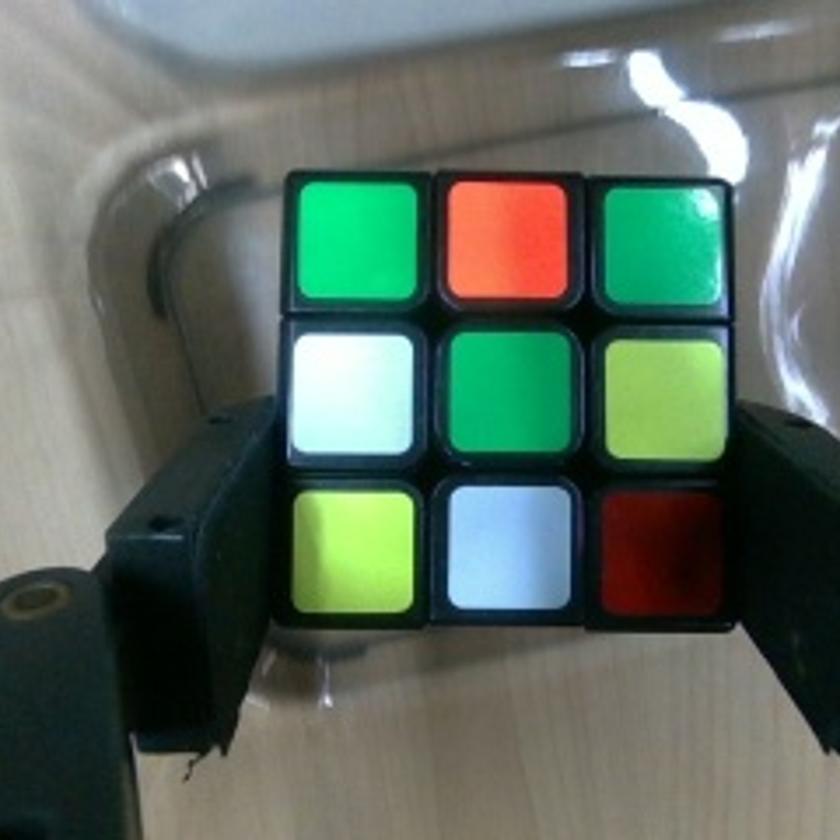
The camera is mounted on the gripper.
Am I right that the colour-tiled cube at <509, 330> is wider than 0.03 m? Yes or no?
yes

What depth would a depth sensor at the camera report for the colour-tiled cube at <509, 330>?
approximately 0.087 m

